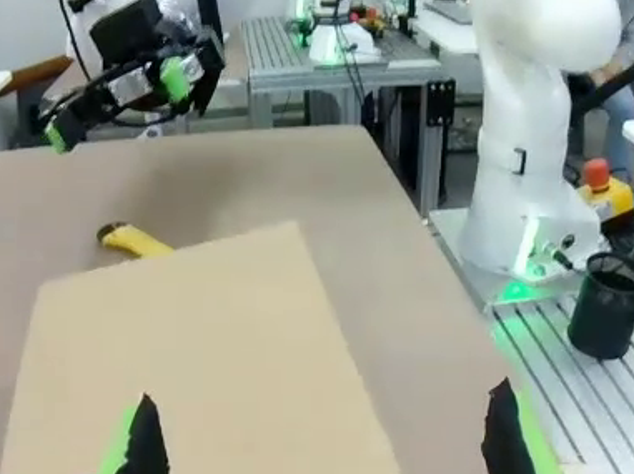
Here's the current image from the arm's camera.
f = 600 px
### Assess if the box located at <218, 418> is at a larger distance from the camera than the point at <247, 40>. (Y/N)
N

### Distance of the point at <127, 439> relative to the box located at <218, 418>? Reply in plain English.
Straight-line distance, the box located at <218, 418> to the point at <127, 439>: 5.7 inches.

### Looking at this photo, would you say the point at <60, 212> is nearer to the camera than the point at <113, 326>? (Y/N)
N

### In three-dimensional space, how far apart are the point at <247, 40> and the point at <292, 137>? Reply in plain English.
The straight-line distance between the point at <247, 40> and the point at <292, 137> is 55.0 inches.

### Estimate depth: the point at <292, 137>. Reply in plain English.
The camera is separated from the point at <292, 137> by 32.5 inches.

